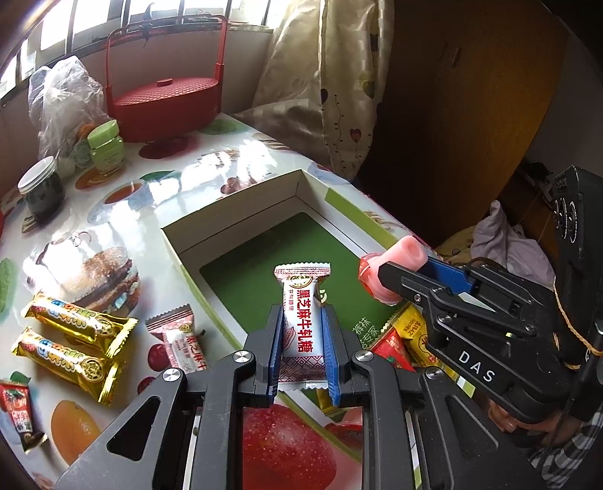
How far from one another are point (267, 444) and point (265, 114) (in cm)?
65.8

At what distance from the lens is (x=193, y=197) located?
223 mm

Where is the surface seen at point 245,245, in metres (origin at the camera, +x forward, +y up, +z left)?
(0.194, 0.006, 0.046)

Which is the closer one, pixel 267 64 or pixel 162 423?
pixel 162 423

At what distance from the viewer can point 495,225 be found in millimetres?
637

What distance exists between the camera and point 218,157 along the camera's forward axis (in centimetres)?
28.0

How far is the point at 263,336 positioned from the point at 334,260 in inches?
4.85

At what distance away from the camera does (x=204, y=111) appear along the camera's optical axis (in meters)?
0.328

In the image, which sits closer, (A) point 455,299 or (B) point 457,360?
(B) point 457,360

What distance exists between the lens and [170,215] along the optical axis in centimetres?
20.3

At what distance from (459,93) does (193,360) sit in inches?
37.02

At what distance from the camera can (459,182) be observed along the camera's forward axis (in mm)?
691

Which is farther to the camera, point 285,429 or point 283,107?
point 283,107

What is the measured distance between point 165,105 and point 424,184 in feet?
2.850

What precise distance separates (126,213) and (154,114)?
0.632ft

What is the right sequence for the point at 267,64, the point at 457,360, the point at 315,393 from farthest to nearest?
the point at 267,64 > the point at 315,393 > the point at 457,360

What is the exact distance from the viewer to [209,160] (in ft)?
0.896

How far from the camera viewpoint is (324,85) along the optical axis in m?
0.484

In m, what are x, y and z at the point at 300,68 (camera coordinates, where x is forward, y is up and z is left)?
(0.531, 0.554, -0.004)

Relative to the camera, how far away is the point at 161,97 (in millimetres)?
253

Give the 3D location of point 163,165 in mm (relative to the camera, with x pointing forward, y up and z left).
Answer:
(253, 117, 180)

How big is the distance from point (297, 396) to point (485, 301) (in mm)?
146

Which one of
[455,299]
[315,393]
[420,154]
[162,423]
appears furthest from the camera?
[420,154]
